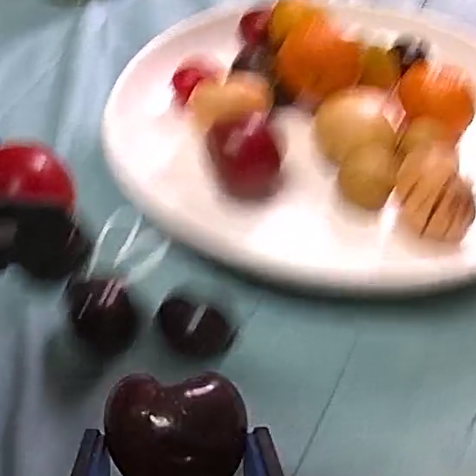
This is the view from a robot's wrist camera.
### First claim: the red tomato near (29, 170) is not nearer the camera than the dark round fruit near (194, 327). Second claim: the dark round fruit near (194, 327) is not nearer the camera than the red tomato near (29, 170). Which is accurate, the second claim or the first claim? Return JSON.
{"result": "the second claim"}

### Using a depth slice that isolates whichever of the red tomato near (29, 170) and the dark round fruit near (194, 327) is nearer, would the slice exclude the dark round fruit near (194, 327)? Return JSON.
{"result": "yes"}

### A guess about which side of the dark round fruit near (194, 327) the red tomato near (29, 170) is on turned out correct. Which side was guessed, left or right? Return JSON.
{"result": "left"}

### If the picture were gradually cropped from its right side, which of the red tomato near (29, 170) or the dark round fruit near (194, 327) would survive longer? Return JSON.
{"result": "the red tomato"}

